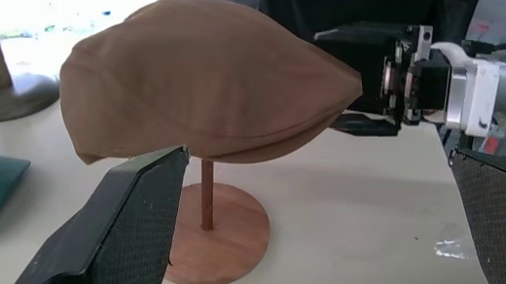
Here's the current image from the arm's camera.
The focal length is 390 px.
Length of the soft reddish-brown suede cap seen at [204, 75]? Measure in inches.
7.9 inches
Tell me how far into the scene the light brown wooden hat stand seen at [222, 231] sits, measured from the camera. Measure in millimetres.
411 millimetres
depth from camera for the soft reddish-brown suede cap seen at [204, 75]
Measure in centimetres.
25.1 centimetres
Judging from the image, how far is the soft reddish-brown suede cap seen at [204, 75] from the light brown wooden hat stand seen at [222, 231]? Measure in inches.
8.5 inches
